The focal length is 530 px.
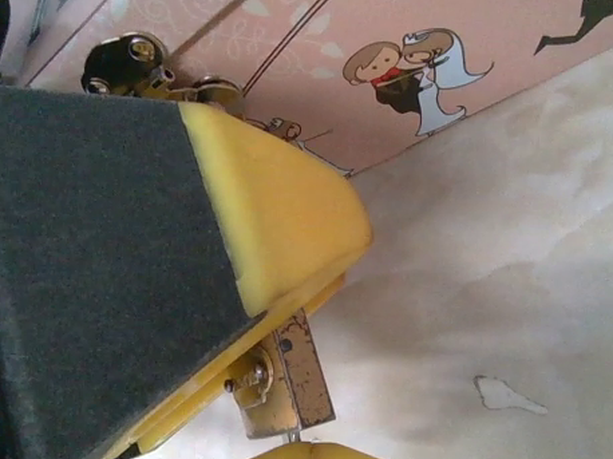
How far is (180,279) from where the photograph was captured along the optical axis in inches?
2.91

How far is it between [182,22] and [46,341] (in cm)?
6.7

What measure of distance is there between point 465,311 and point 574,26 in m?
0.068

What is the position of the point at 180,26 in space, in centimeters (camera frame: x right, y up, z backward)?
(-2.5, 3.9, -10.5)

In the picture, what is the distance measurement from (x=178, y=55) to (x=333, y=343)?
0.085m

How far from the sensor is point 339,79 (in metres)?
0.125

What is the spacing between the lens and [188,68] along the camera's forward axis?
115 millimetres

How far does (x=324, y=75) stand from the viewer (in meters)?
0.123

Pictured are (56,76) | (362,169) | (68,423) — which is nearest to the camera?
(68,423)

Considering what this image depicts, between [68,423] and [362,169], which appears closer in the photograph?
[68,423]

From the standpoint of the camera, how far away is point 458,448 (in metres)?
0.117

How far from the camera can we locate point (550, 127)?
0.128 meters

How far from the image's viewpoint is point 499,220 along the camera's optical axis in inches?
5.07

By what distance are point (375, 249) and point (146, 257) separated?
8.7 centimetres

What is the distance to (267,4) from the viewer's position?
103 millimetres

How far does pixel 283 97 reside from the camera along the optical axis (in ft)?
0.420

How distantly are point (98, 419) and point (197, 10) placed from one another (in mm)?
76

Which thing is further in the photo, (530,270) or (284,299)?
(530,270)

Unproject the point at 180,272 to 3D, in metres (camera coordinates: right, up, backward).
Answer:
(-0.018, -0.006, -0.074)

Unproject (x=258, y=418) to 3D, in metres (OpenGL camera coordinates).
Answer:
(-0.009, -0.036, -0.097)

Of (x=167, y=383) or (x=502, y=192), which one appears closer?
(x=167, y=383)

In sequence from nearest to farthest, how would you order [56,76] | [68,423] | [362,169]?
[68,423] < [56,76] < [362,169]

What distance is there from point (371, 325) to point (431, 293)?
19 mm
